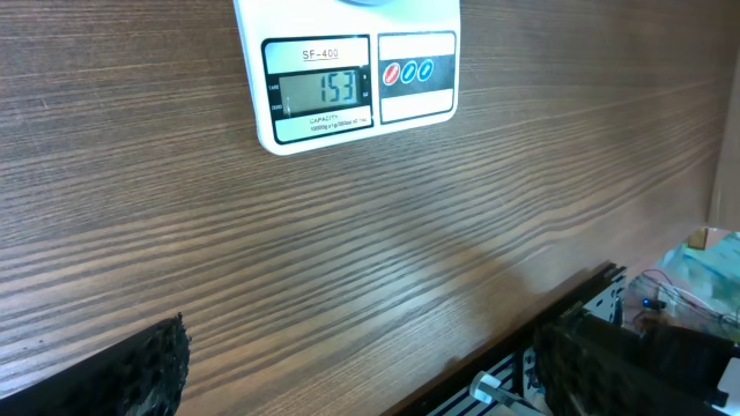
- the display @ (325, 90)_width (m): 0.020
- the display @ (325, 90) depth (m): 0.215
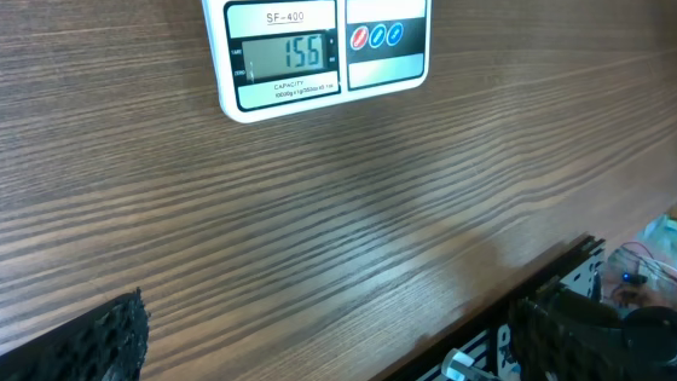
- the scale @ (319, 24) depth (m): 0.220
